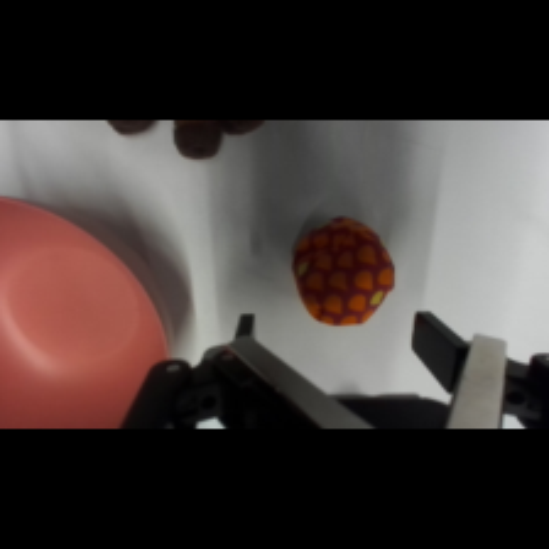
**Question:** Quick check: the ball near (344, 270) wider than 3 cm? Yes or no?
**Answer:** Yes.

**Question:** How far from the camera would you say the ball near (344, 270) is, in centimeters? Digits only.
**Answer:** 16.4

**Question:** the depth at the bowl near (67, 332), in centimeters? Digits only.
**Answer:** 22.2

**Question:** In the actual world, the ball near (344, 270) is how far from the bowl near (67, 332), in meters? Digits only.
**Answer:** 0.207

